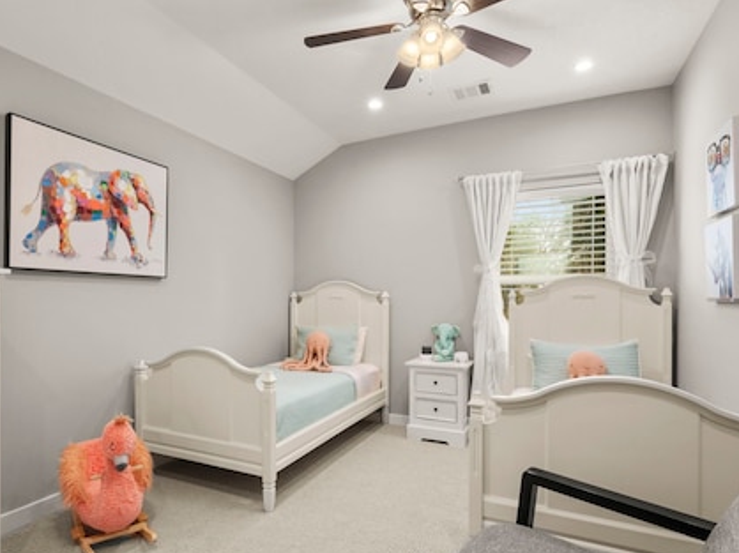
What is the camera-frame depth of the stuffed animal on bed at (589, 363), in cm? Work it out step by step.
Edges: (566, 365), (606, 366)
Physical size across the view ≈ 24.4 cm
Size in the image = √((606 - 566)² + (366 - 365)²) = 40 px
Focal length ≈ 470 px
Distance = focal length × physical size / size in the image = 470 × 24.4 / 40 = 286.7 cm
